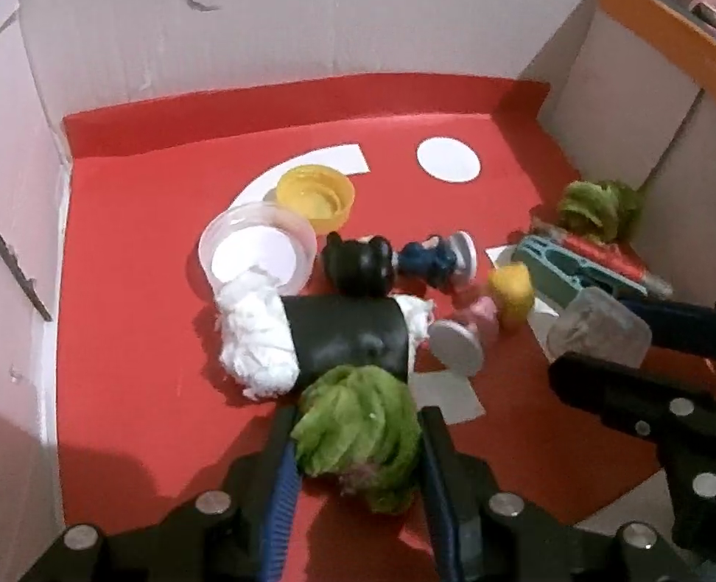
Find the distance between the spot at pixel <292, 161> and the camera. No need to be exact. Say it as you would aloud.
eight inches
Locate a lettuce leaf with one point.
<358, 435>
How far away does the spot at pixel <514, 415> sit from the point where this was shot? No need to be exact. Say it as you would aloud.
six inches
